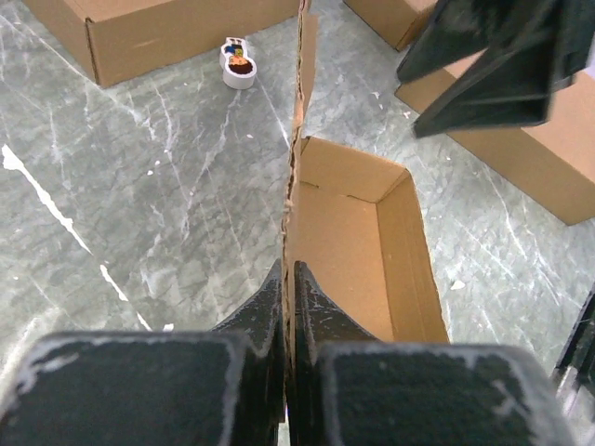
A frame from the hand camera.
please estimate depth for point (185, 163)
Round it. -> approximately 0.30 meters
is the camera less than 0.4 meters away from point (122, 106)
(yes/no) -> yes
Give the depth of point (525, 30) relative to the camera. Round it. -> approximately 0.20 meters
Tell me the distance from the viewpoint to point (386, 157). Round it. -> approximately 0.37 meters
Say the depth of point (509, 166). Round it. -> approximately 0.41 meters
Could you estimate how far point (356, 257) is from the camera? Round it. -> approximately 0.31 meters
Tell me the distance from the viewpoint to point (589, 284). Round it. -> approximately 0.40 meters
